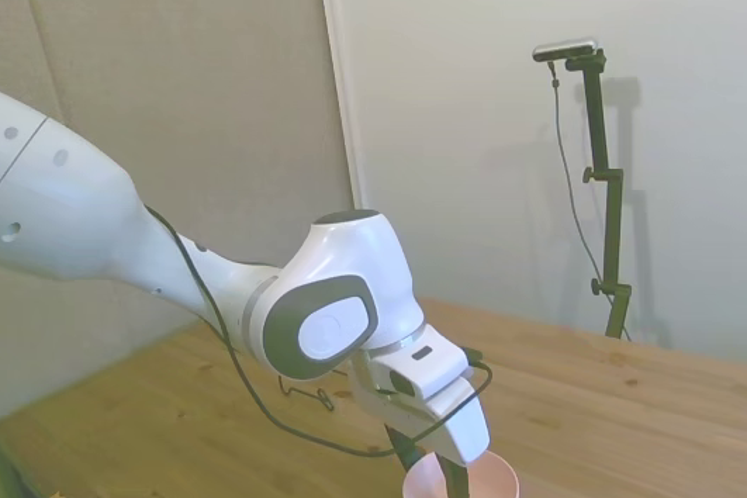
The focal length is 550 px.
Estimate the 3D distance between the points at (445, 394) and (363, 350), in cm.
8.9
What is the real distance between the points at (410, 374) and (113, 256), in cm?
27.4
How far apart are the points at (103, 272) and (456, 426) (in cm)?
33.3
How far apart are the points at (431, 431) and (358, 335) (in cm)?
13.5
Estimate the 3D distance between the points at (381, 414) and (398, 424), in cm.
3.2
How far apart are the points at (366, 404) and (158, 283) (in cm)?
28.1
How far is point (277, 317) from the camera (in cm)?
46.4
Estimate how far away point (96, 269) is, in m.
0.419
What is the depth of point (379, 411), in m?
0.626
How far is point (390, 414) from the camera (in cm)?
60.4
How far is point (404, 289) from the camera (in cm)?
53.9
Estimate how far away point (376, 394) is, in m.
0.615
